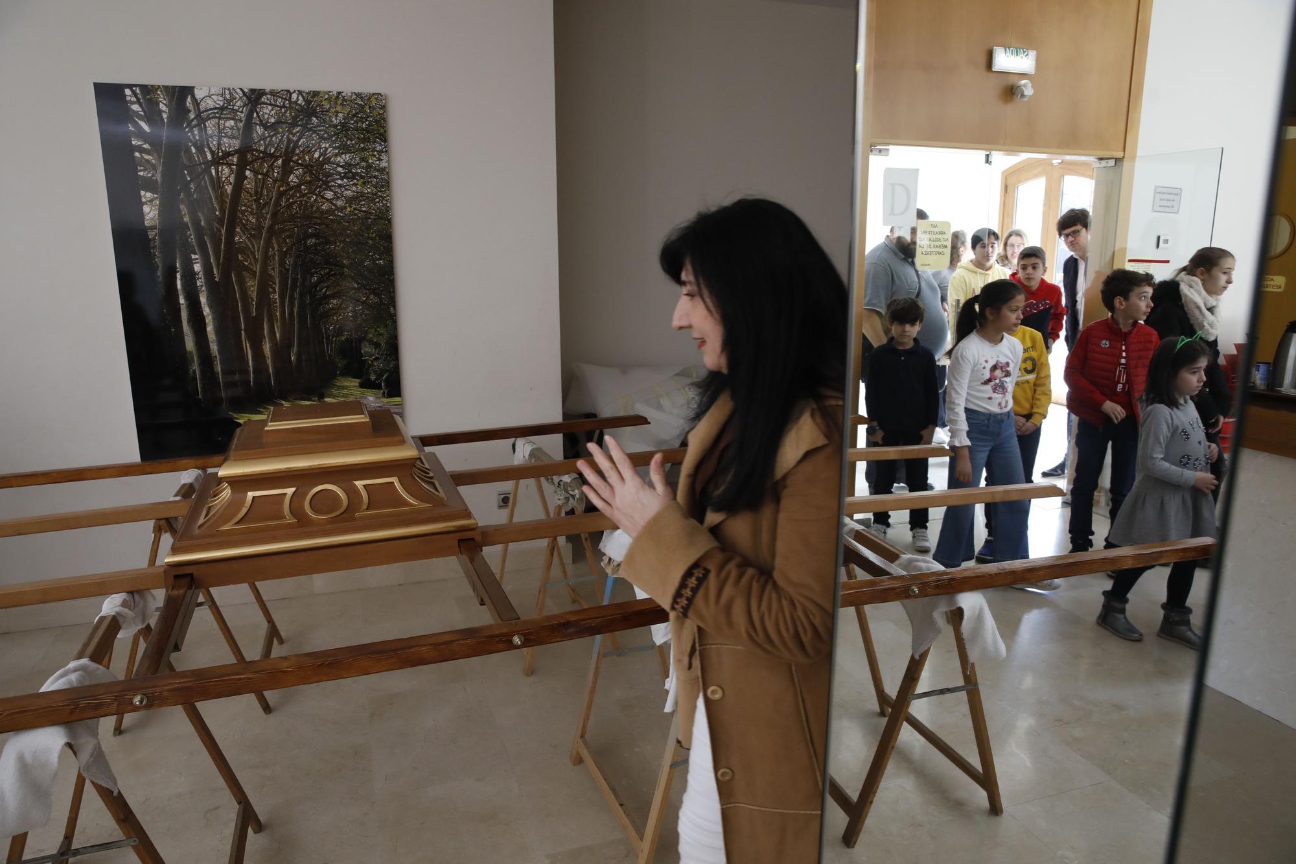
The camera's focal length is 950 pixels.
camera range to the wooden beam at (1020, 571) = 7.0 ft.
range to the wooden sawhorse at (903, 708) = 7.9 ft.
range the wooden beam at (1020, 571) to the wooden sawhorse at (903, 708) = 1.7 ft.
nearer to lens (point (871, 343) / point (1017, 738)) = Point (871, 343).
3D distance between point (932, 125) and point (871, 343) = 1.5 ft.
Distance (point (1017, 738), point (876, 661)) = 1.3 ft.
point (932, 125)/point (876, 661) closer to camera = Point (932, 125).
